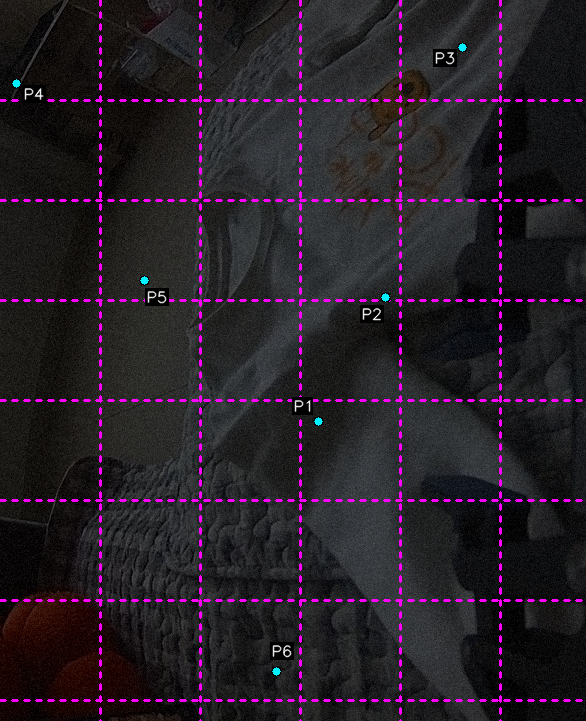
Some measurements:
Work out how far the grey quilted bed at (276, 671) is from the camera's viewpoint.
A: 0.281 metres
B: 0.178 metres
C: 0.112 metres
A
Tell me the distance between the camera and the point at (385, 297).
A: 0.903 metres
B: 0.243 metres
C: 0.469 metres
B
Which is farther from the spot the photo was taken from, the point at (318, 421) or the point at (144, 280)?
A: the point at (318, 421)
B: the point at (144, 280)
B
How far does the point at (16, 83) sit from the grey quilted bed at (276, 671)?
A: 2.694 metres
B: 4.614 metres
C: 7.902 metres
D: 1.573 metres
A
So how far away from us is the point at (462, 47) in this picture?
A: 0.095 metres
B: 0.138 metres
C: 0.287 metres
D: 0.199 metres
C
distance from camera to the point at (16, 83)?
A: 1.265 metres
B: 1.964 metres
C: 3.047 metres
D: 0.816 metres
B
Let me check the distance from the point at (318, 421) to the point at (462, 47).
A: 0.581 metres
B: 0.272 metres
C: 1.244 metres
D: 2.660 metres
B
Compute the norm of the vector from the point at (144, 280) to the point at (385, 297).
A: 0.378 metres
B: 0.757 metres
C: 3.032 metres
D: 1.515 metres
D
